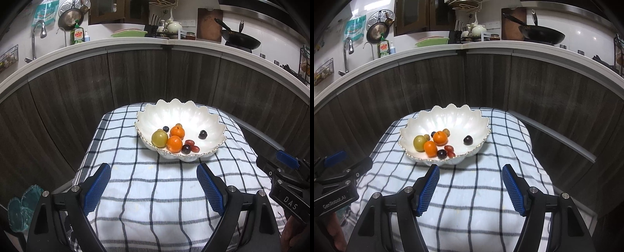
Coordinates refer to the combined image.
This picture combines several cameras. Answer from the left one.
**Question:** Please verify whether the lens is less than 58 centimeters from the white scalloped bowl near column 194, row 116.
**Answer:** Yes

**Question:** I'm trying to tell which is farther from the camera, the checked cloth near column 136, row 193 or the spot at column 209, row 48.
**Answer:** The spot at column 209, row 48

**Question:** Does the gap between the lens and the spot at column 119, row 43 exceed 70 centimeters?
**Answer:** No

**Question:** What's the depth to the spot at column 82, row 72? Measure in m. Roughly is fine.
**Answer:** Approx. 0.41 meters

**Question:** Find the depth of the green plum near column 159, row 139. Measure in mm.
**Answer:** Approx. 319 millimeters

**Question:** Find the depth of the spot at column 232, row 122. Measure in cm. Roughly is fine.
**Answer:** Approx. 45 centimeters

